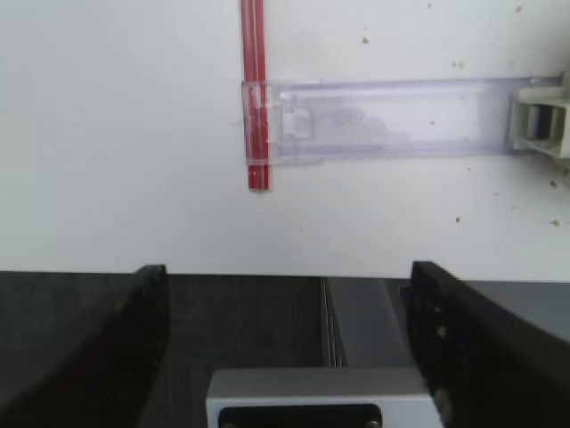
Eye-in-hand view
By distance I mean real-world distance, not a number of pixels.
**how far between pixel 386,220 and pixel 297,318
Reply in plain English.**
I'd say 82.3 centimetres.

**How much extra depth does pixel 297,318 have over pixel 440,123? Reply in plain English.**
The gap is 79.2 centimetres.

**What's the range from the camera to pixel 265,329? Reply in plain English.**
Roughly 102.0 centimetres from the viewpoint.

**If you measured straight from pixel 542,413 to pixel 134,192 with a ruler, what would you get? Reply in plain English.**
About 20.3 centimetres, straight-line.

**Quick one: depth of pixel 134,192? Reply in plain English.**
22.6 centimetres, roughly.

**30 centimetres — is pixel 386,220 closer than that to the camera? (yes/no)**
Yes

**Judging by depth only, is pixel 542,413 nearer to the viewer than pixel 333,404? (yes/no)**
Yes

